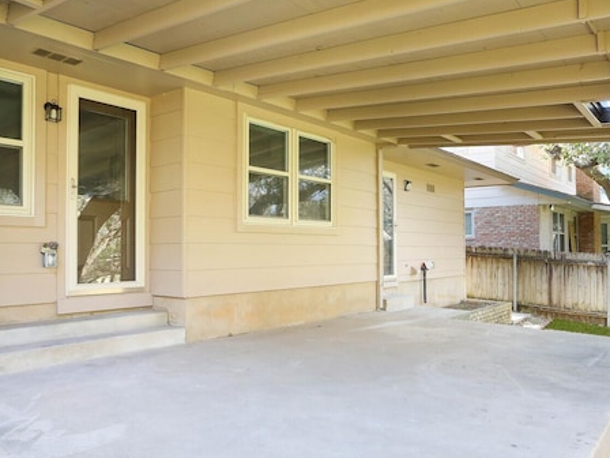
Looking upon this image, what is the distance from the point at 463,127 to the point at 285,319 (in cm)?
338

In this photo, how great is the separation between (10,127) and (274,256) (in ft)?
9.30

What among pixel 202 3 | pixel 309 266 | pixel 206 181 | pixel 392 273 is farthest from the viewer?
pixel 392 273

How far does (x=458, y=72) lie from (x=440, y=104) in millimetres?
1176

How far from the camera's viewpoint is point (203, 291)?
5287mm

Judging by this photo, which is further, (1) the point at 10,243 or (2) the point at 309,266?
(2) the point at 309,266

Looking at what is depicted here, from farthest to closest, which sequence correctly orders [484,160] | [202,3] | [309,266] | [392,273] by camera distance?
[484,160]
[392,273]
[309,266]
[202,3]

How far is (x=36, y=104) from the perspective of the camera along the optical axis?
469 cm

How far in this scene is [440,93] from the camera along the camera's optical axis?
523 cm

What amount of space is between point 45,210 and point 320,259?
3237mm

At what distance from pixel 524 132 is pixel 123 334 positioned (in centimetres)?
545

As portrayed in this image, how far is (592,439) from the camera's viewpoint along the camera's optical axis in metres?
2.47

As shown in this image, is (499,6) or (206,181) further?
(206,181)

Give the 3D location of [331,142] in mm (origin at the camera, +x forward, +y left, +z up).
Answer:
(7034, -362, 1151)

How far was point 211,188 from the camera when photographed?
17.8ft

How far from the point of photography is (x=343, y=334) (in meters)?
5.57

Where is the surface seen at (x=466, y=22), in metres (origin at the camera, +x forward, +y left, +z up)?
(3.94, -1.22, 1.55)

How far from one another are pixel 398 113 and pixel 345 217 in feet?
5.53

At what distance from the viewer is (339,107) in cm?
597

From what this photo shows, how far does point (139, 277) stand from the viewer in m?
5.38

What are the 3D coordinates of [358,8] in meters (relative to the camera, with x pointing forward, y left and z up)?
(3.76, -0.39, 1.55)

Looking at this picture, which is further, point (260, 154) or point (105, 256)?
point (260, 154)

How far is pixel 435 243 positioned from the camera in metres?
10.0
